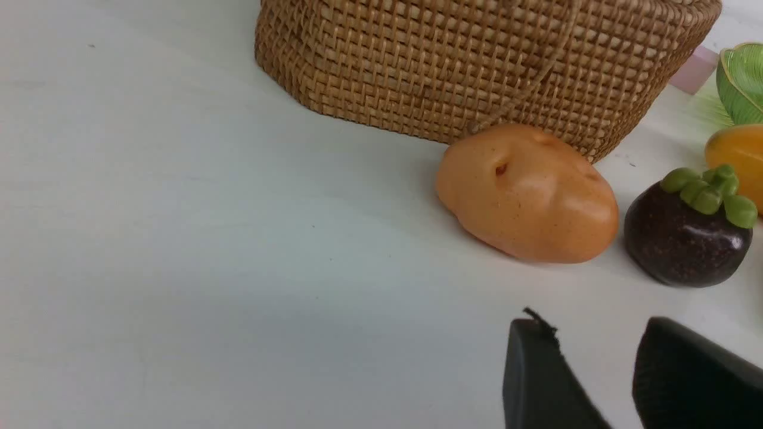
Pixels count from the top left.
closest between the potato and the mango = potato
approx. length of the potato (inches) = 3.6
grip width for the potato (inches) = 2.5
